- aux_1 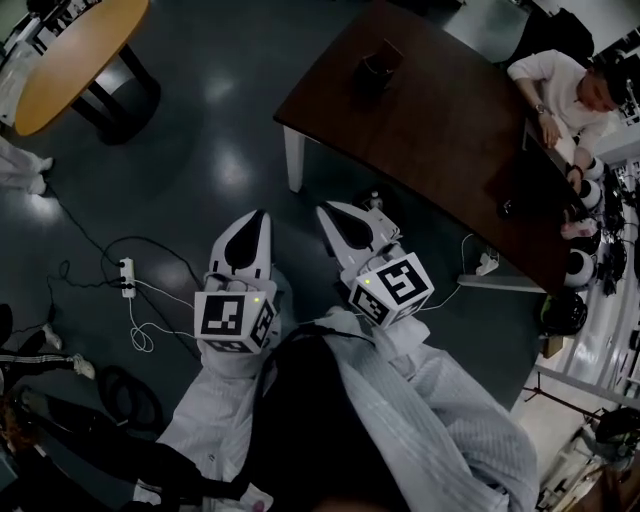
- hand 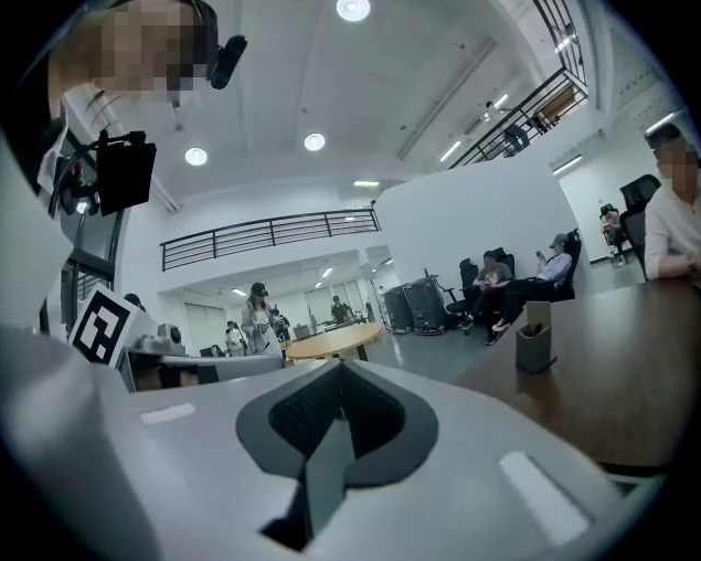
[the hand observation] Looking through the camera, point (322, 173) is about 5.04 metres away.
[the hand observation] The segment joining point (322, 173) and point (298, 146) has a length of 1.25 metres.
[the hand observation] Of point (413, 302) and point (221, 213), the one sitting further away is point (221, 213).
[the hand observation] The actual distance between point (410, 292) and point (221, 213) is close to 5.39 metres.
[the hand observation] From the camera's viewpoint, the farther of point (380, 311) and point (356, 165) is point (356, 165).
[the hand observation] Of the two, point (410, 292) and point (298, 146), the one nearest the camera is point (410, 292).
